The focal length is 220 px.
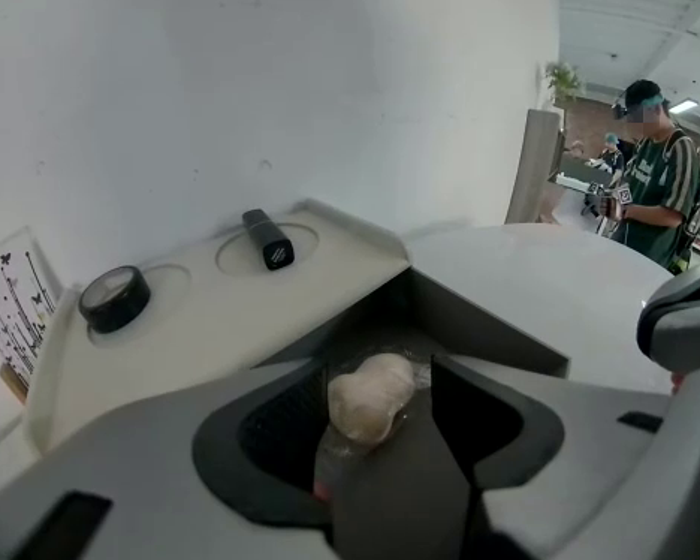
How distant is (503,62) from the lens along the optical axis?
1.074ft

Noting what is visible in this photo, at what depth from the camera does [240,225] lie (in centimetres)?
19.9

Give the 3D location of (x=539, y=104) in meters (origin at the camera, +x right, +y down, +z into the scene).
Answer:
(0.841, -0.780, 0.620)

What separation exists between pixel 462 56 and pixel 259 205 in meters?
0.424

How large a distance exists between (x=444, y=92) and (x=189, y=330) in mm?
436

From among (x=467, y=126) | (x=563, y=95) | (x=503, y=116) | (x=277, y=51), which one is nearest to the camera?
(x=277, y=51)

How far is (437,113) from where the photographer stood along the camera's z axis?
0.284 m

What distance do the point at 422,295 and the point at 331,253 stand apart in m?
0.071

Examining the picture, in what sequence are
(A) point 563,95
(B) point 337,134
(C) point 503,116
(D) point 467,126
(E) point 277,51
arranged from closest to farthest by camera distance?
1. (E) point 277,51
2. (B) point 337,134
3. (D) point 467,126
4. (C) point 503,116
5. (A) point 563,95

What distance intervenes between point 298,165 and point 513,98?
721 millimetres

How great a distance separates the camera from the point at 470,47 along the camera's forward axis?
24.8cm

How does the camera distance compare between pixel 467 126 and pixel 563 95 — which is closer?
pixel 467 126

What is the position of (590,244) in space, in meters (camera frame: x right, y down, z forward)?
(0.451, -0.052, 0.287)

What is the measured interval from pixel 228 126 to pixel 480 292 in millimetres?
279

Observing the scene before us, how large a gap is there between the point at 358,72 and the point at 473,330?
27.0 centimetres

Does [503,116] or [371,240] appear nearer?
[371,240]

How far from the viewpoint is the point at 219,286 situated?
0.138 metres

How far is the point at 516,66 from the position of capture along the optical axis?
0.377 metres

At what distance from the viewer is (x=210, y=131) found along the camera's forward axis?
0.143 meters

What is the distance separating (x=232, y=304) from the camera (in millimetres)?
126

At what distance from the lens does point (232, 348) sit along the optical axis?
10.5cm

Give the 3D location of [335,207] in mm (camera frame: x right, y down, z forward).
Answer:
(-18, -85, 257)
